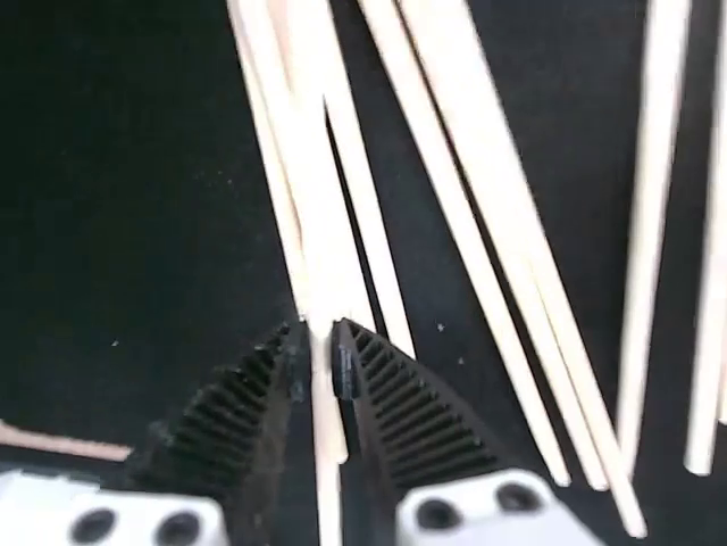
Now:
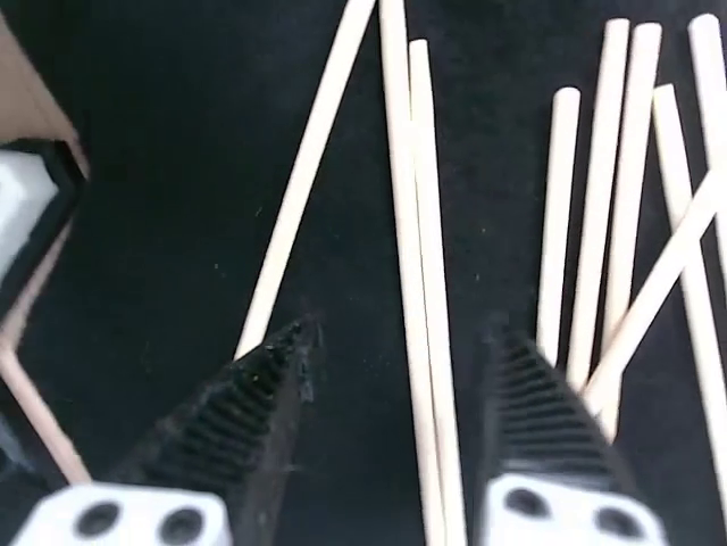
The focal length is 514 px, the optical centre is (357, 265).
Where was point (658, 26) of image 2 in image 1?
out of view
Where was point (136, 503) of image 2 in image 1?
on the gripper
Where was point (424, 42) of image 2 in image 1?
out of view
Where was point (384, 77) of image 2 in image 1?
out of view
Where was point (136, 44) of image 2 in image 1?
out of view
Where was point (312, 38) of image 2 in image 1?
out of view
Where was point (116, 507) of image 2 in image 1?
on the gripper
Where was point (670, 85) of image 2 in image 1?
out of view
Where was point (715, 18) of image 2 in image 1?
out of view
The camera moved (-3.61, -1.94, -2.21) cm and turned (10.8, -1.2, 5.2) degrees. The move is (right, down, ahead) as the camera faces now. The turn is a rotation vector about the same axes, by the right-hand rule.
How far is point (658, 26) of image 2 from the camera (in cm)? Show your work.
In image 1: out of view, so can't triangulate
Depth ≈ 12.4 cm
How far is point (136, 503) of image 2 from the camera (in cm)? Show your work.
In image 1: it moves with the camera, so can't triangulate
Depth ≈ 7.3 cm
